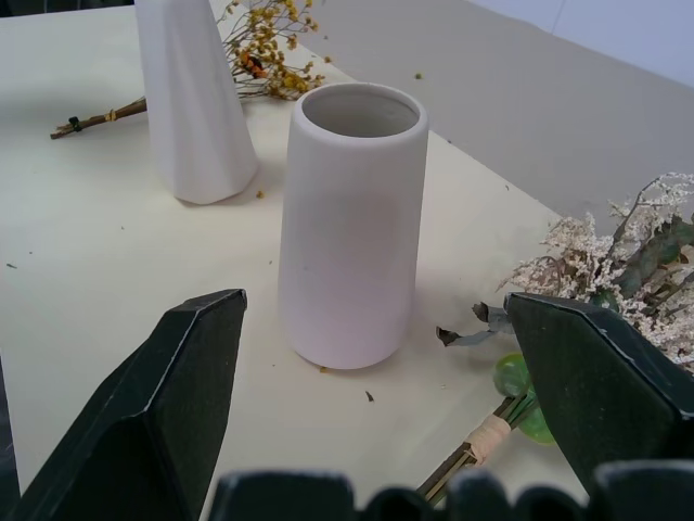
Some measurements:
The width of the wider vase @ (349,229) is seven centimetres.
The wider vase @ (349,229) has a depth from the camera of eighteen centimetres.
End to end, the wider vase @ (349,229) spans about fifteen centimetres.
